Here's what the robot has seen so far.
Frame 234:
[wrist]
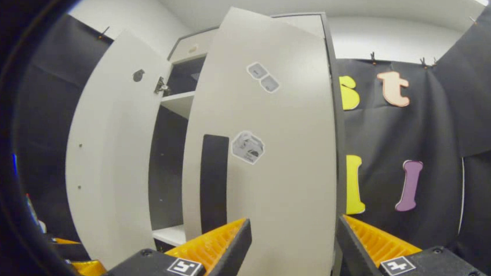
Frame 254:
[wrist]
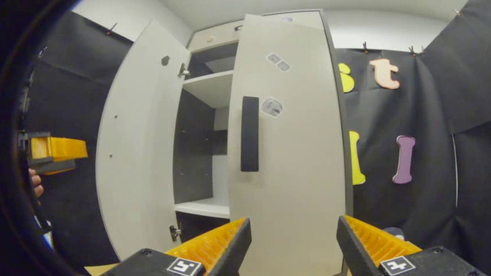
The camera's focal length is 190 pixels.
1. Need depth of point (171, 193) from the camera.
549 mm.
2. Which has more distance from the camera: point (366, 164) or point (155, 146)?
Point (366, 164).
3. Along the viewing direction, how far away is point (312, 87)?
409 mm.
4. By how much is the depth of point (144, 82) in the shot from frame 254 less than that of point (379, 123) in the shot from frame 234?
272 mm.
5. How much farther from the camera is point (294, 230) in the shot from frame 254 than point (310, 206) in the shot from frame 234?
66 mm.
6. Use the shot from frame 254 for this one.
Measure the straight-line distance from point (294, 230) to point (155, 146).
443 mm.
